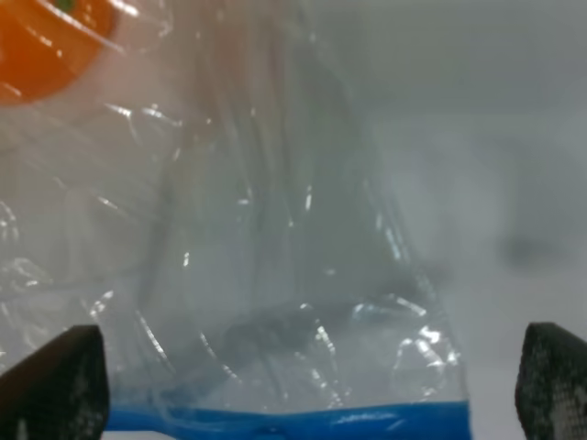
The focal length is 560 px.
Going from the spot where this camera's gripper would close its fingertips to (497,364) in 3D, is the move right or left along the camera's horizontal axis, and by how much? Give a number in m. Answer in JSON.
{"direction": "right", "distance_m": 0.053}

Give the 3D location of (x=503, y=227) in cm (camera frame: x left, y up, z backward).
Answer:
(-5.5, -0.2, -15.0)

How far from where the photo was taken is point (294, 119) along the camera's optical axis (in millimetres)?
170

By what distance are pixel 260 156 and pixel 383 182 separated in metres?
0.040

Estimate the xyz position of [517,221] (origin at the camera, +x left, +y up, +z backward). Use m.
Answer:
(-0.058, 0.000, -0.148)

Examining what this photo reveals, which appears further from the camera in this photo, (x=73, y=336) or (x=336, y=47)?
(x=336, y=47)

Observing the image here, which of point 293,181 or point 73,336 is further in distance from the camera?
point 293,181

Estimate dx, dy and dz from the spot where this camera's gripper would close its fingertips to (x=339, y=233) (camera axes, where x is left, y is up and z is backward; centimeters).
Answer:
(-1.1, 2.6, -5.2)

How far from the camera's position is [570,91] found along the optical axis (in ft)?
0.460

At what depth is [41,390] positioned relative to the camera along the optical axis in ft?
0.328

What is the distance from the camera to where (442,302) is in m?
0.161

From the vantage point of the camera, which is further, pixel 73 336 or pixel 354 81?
pixel 354 81

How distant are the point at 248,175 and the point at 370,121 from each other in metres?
0.043

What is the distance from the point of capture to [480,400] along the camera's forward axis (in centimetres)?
15.9

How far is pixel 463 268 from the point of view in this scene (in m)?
0.156

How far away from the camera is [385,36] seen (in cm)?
15.9

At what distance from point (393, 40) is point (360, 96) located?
0.018 m

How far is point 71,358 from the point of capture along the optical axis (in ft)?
0.353

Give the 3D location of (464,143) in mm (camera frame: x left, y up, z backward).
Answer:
(-46, 21, -152)

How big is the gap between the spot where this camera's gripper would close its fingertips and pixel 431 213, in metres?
0.061

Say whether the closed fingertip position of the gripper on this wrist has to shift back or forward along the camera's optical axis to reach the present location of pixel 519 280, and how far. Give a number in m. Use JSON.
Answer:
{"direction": "forward", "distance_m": 0.029}

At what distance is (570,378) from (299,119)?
101 millimetres

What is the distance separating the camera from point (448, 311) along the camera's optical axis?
0.160 metres

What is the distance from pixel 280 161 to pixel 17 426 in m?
0.104

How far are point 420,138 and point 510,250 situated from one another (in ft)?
0.127
